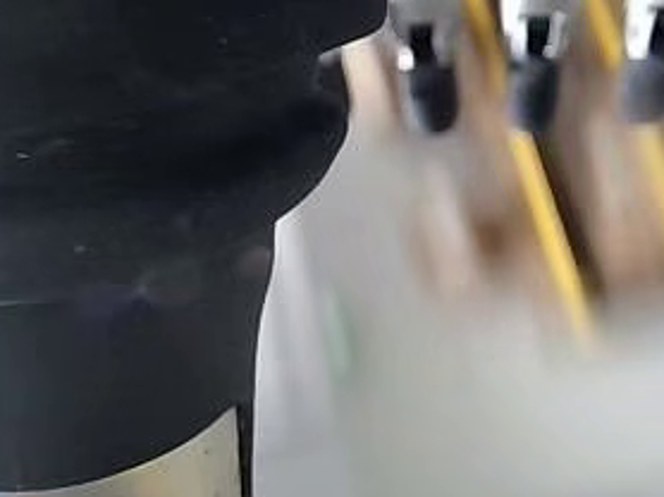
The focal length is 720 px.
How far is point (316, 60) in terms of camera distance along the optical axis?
7.2cm

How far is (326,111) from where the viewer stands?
7.5 cm

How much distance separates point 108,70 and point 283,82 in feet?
0.062

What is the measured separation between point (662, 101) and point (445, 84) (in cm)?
5.4

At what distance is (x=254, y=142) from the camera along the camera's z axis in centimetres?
6.8

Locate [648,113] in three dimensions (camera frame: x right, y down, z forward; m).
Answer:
(0.079, -0.033, 0.170)

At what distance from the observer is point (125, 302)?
73 millimetres

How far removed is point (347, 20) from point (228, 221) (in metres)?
0.021

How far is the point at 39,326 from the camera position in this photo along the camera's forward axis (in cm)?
7.2

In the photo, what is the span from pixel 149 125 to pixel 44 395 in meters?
0.031

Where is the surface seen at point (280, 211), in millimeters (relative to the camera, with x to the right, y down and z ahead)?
(-5, -4, 71)

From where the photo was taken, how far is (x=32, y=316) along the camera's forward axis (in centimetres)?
7.1

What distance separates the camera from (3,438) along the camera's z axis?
8.0 centimetres

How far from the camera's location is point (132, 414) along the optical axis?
0.264 ft

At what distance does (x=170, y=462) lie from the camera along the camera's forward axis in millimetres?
87

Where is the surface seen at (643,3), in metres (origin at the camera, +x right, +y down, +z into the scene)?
(0.066, -0.052, 0.142)
